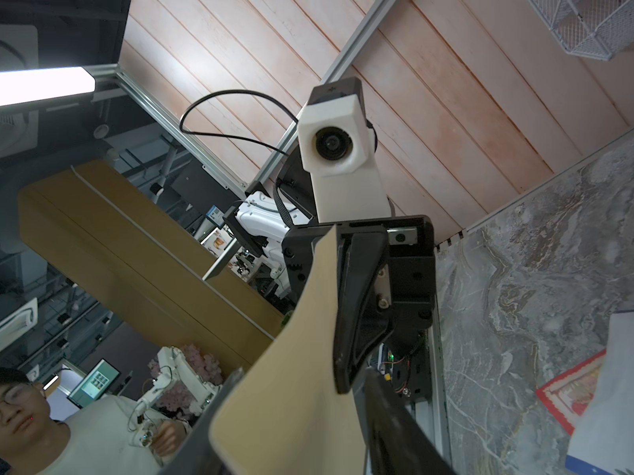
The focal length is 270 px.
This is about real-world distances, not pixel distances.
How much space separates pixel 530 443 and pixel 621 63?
22.44 inches

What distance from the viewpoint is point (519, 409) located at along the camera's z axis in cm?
31.2

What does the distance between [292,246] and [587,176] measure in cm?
51.8

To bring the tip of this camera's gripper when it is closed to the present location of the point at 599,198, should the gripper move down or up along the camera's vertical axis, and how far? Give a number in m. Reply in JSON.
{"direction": "up", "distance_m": 0.102}

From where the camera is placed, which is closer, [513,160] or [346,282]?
[346,282]

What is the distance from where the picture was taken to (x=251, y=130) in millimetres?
708

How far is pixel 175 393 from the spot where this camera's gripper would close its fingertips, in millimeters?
912

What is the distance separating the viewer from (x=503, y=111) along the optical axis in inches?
21.12

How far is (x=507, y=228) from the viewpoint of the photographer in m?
0.498

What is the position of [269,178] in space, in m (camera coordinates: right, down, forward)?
(-0.139, -0.157, 0.751)

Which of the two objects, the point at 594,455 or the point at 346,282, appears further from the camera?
the point at 594,455

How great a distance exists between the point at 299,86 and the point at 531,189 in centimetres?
51.7

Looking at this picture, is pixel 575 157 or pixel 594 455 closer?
pixel 594 455

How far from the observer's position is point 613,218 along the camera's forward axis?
362 millimetres

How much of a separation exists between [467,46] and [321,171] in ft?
1.725

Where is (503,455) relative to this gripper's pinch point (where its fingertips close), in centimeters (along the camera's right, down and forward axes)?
(20.4, 17.1, 20.3)

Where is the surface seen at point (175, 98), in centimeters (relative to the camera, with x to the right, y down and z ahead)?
(-39.8, -36.3, 72.4)

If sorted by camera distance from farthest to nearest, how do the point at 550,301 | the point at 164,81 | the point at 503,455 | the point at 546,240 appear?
the point at 164,81 → the point at 546,240 → the point at 550,301 → the point at 503,455

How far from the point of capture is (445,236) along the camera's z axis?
71.3cm

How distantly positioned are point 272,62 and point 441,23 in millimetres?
352

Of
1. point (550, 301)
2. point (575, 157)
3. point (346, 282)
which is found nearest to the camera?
point (346, 282)

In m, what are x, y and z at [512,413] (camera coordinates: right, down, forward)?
(0.224, 0.188, 0.315)

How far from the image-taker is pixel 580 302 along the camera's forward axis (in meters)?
0.332

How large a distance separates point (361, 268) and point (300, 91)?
23.54 inches

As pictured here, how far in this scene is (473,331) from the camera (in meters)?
0.422

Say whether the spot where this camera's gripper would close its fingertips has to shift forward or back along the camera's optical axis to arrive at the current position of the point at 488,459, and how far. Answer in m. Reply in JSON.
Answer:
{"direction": "forward", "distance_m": 0.210}

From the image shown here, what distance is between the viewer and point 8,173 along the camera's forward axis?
173.6cm
